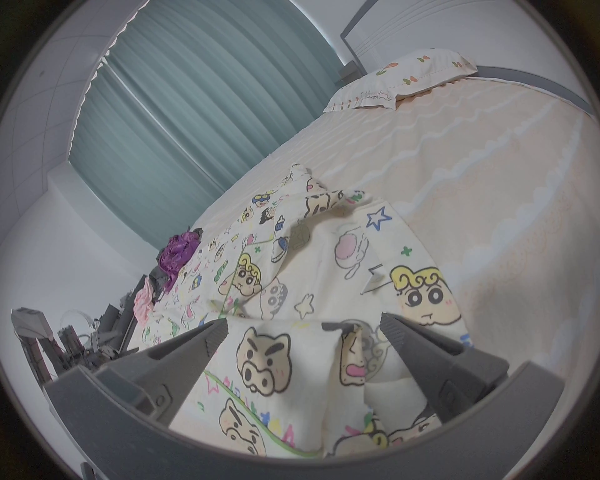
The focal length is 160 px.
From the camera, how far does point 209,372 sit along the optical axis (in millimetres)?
106

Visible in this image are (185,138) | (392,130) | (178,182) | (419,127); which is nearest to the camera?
(419,127)

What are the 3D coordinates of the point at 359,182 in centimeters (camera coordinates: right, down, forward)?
(7.5, -7.2, 18.9)

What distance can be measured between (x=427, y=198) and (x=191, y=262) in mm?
554

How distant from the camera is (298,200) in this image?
0.168 meters

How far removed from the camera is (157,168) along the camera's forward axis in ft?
4.274

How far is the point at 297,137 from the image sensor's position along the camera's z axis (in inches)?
35.14

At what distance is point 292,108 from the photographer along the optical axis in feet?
3.835

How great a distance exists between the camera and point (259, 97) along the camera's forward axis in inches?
42.32

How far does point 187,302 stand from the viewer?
29.6 cm

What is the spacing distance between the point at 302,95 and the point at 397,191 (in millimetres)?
1556

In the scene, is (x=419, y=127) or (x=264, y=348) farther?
(x=419, y=127)

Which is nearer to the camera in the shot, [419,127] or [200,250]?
[419,127]

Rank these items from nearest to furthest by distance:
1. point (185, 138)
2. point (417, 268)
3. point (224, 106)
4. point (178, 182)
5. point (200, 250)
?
point (417, 268) < point (200, 250) < point (224, 106) < point (185, 138) < point (178, 182)

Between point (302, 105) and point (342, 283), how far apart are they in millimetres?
1597

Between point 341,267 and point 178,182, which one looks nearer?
point 341,267

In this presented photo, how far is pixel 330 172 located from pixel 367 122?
212 mm

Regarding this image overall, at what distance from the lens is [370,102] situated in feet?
1.208

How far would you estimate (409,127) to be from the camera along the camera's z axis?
19.5 centimetres

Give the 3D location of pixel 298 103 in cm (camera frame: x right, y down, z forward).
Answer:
(-1.2, -118.5, 114.7)

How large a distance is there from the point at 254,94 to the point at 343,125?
1.214 m

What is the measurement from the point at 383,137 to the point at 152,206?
2381 mm

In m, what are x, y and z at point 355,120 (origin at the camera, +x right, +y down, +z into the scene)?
(0.163, -0.350, 0.391)
